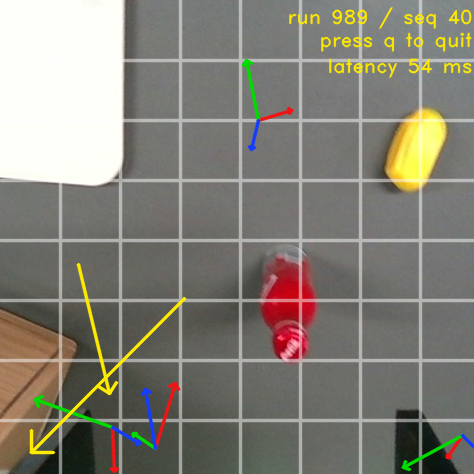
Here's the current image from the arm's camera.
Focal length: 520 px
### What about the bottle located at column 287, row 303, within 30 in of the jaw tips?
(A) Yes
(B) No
A

